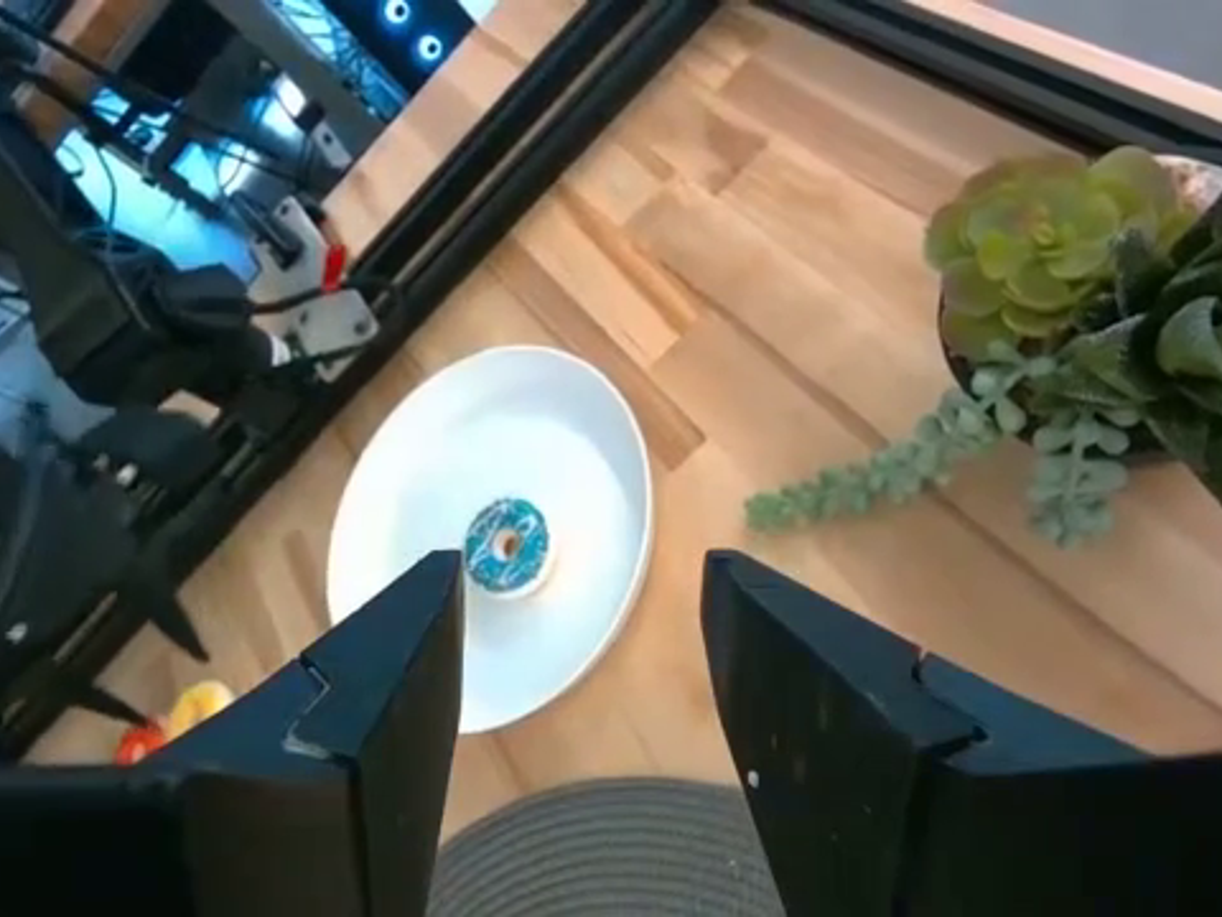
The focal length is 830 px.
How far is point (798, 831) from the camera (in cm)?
8.0
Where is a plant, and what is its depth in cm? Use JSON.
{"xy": [1182, 355], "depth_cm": 19.4}
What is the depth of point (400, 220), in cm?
53.2
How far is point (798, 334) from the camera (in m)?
0.367
